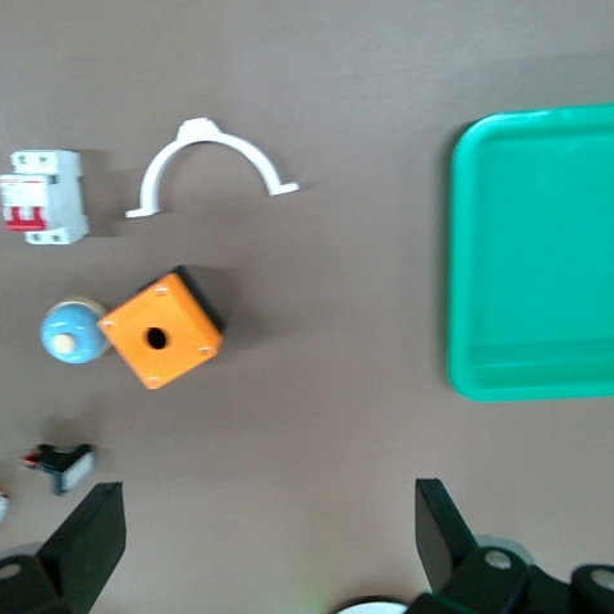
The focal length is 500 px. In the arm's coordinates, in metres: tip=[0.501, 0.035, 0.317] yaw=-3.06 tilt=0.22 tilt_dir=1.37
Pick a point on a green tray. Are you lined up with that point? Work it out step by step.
Green tray: at (578, 224)
Spot straight below the gripper: (308, 262)
Error right in the image ≈ 0.248 m
Error up in the image ≈ 0.035 m
Image right, in the arm's axes = (cos(yaw), sin(yaw)) = (cos(-3.06), sin(-3.06)) = (-0.997, -0.082)
Image up, in the arm's axes = (-sin(yaw), cos(yaw)) = (0.082, -0.997)
Move = error right × image right + error up × image up = 0.248 × (-0.997, -0.082) + 0.035 × (0.082, -0.997) = (-0.244, -0.055) m
New position = tip + move = (0.501, 0.035) + (-0.244, -0.055) = (0.257, -0.020) m
Distance to move = √((-0.244)² + (-0.055)²) = 0.250 m
Lined up (within 0.02 m)? 0.250 ≥ 0.02, so no
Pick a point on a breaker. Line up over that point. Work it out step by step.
Breaker: at (41, 195)
Spot straight below the gripper: (308, 262)
Error right in the image ≈ -0.213 m
Error up in the image ≈ 0.072 m
Image right, in the arm's axes = (cos(yaw), sin(yaw)) = (cos(-3.06), sin(-3.06)) = (-0.997, -0.082)
Image up, in the arm's axes = (-sin(yaw), cos(yaw)) = (0.082, -0.997)
Move = error right × image right + error up × image up = -0.213 × (-0.997, -0.082) + 0.072 × (0.082, -0.997) = (0.218, -0.054) m
New position = tip + move = (0.501, 0.035) + (0.218, -0.054) = (0.719, -0.019) m
Distance to move = √(0.218² + (-0.054)²) = 0.225 m
Lined up already (within 0.02 m)? 0.225 ≥ 0.02, so no
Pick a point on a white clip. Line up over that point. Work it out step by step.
White clip: at (195, 131)
Spot straight below the gripper: (308, 262)
Error right in the image ≈ -0.094 m
Error up in the image ≈ 0.119 m
Image right, in the arm's axes = (cos(yaw), sin(yaw)) = (cos(-3.06), sin(-3.06)) = (-0.997, -0.082)
Image up, in the arm's axes = (-sin(yaw), cos(yaw)) = (0.082, -0.997)
Move = error right × image right + error up × image up = -0.094 × (-0.997, -0.082) + 0.119 × (0.082, -0.997) = (0.103, -0.111) m
New position = tip + move = (0.501, 0.035) + (0.103, -0.111) = (0.604, -0.076) m
Distance to move = √(0.103² + (-0.111)²) = 0.151 m
Lined up already (within 0.02 m)? 0.151 ≥ 0.02, so no
